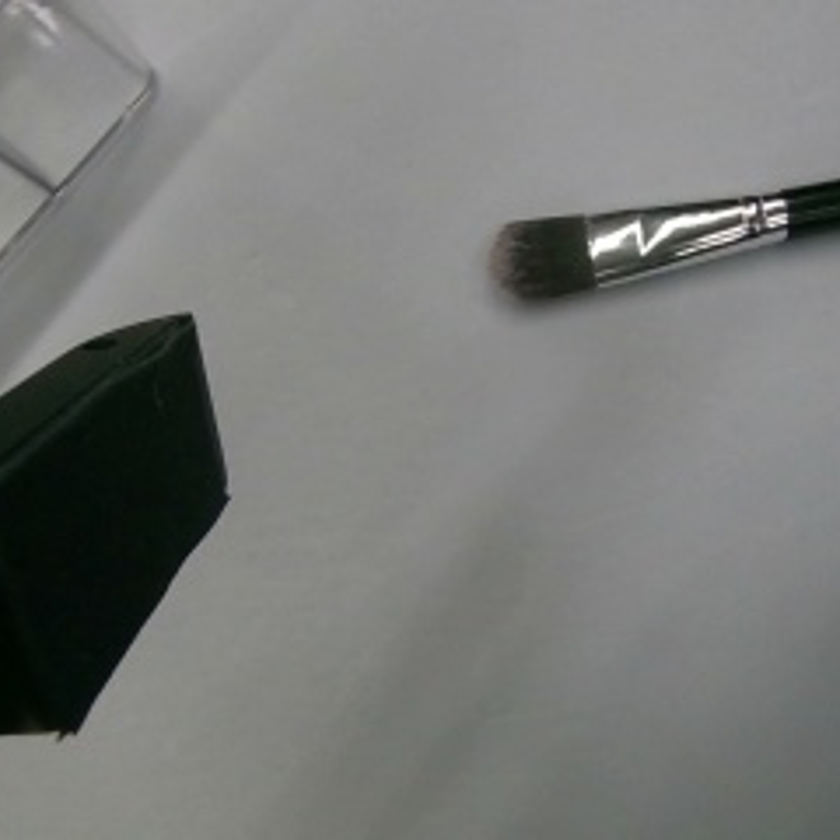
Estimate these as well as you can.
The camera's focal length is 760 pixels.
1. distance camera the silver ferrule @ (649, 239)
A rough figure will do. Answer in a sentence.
The camera is separated from the silver ferrule @ (649, 239) by 19 cm.
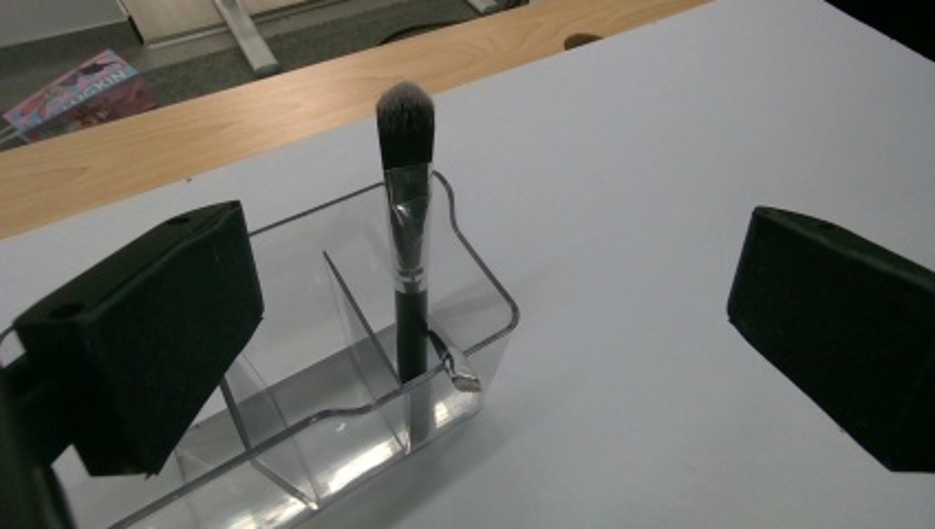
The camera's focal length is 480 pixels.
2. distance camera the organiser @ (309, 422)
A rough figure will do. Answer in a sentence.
The camera is separated from the organiser @ (309, 422) by 12 cm.
